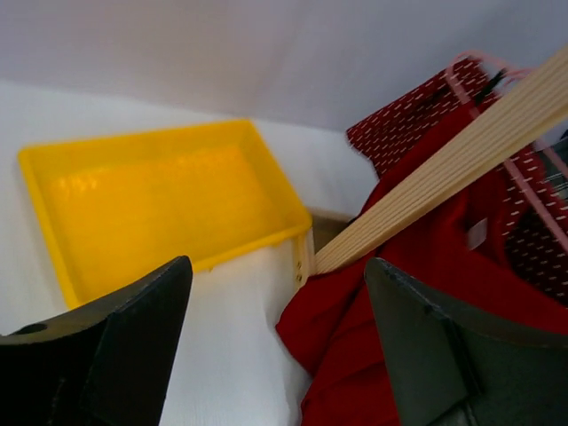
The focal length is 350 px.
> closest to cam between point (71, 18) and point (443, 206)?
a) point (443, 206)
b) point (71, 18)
a)
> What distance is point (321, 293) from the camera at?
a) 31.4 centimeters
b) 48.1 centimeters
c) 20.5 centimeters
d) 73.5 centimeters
b)
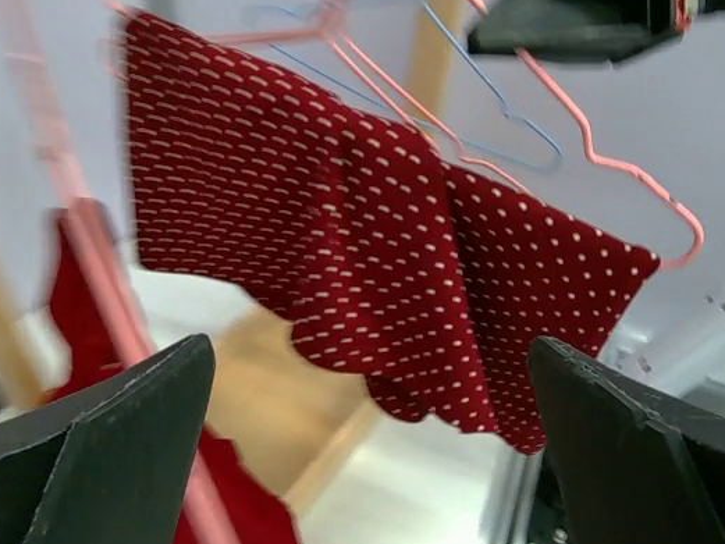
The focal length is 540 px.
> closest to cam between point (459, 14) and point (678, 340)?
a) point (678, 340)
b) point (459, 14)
a)
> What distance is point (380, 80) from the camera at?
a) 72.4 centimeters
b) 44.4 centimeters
a)
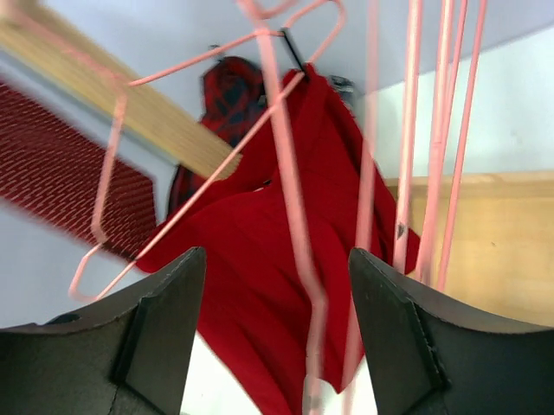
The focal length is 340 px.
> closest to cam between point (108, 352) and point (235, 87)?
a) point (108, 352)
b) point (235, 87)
a)
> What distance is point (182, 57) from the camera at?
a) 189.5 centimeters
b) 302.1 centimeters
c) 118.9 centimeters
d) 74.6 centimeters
d)
